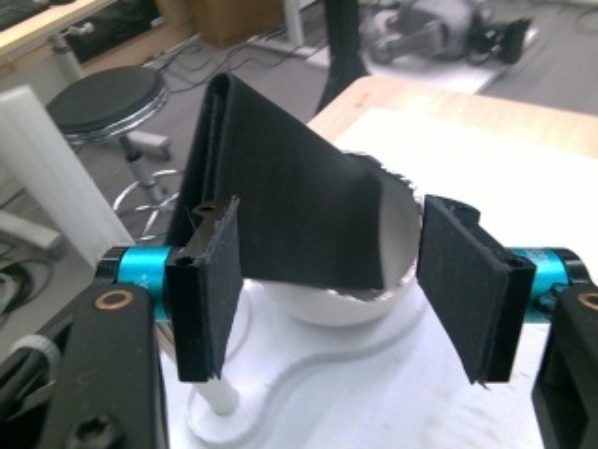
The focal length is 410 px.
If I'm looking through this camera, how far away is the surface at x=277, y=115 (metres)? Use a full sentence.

The estimated depth of the surface at x=277, y=115 from the camera is 0.219 metres.

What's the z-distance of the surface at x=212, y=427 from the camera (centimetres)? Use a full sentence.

The camera sees the surface at x=212, y=427 at a depth of 28.3 centimetres.

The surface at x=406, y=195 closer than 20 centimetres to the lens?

No

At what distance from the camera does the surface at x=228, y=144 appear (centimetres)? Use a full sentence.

The range from the camera to the surface at x=228, y=144 is 18.8 centimetres.

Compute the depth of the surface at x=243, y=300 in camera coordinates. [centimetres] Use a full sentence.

The distance from the camera to the surface at x=243, y=300 is 35.4 centimetres.

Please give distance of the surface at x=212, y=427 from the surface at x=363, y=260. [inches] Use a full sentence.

Measured in 3D, the distance from the surface at x=212, y=427 to the surface at x=363, y=260 is 6.2 inches.

